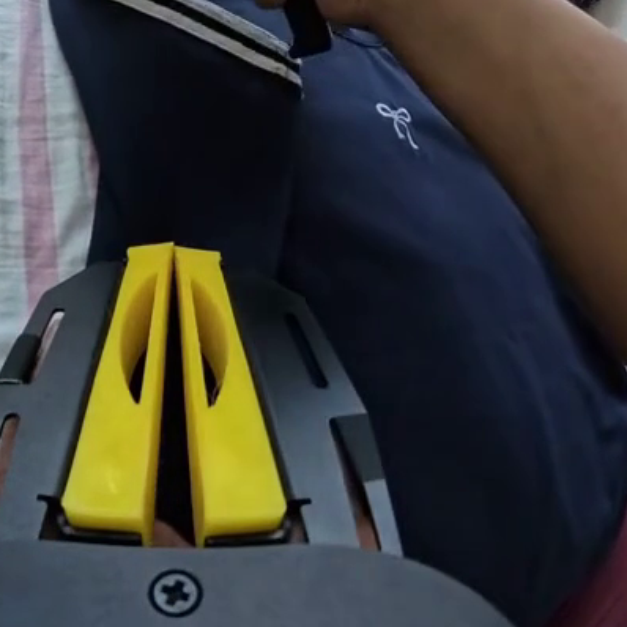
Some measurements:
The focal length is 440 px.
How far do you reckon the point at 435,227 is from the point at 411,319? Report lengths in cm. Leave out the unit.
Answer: 11.1
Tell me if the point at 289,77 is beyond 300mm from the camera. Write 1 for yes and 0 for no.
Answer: 1
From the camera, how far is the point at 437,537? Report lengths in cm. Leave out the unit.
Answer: 32.6
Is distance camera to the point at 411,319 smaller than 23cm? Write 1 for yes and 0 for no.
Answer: 0
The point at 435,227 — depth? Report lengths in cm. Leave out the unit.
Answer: 43.0
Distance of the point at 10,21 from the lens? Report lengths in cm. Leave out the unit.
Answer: 22.7
